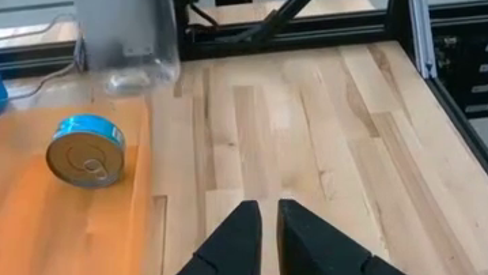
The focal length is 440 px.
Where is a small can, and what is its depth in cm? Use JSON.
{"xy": [86, 149], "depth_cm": 48.5}
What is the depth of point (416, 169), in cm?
50.5
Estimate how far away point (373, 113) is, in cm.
58.3
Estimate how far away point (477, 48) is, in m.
0.721
